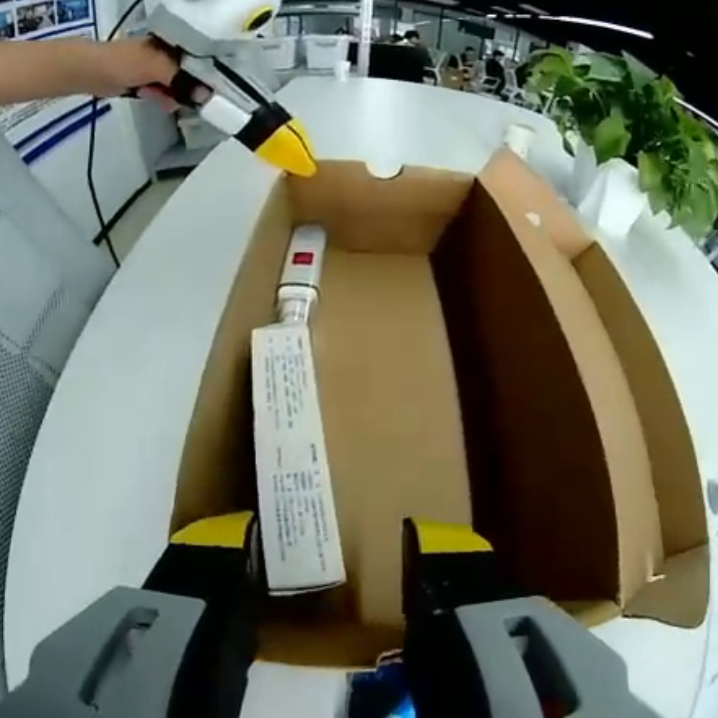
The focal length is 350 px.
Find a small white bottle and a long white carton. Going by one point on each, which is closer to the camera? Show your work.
Small white bottle: pixel (303, 266), depth ≈ 24.3 cm
Long white carton: pixel (295, 497), depth ≈ 11.5 cm
Comparison: 11.5 < 24.3
Closer: long white carton
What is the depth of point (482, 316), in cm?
21.7
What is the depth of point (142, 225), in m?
1.696
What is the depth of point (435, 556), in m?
0.080
